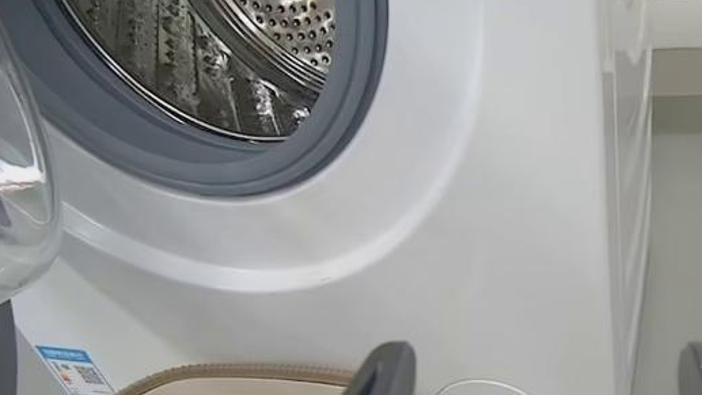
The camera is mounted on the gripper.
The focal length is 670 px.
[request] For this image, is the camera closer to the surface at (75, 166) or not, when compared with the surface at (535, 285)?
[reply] No
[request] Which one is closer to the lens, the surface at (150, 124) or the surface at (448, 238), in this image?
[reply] The surface at (448, 238)
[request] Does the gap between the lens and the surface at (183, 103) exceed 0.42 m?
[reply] Yes
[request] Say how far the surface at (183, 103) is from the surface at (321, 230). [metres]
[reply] 0.172 m
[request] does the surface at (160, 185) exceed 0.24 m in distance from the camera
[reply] Yes
